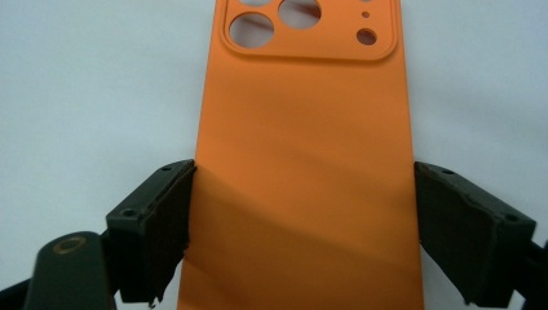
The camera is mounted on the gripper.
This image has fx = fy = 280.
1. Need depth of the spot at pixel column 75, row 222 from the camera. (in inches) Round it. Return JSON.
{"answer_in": 4}
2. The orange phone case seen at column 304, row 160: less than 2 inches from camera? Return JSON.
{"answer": false}
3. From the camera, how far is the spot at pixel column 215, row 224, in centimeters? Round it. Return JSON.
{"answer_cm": 8}
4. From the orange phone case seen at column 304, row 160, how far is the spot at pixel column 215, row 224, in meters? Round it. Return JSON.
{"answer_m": 0.03}
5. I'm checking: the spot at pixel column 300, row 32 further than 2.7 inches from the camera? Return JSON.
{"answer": true}
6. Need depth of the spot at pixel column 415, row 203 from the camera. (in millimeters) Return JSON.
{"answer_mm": 81}
